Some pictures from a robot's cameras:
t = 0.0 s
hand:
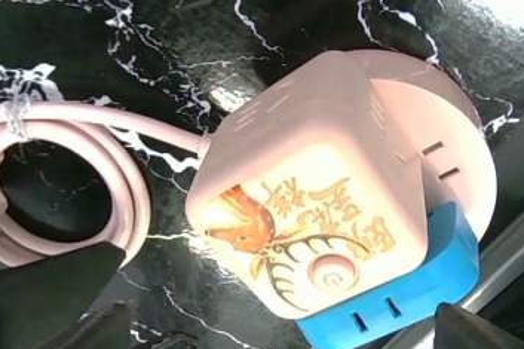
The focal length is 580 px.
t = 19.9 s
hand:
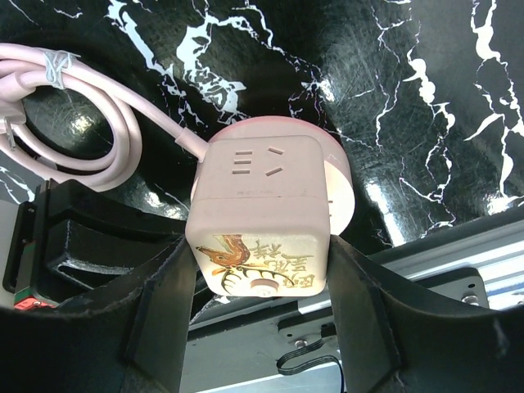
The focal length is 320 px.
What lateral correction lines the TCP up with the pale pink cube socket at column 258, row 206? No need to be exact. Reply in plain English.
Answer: About 1 millimetre left.
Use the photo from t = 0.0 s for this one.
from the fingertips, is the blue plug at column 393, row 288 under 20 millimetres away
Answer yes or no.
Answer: No.
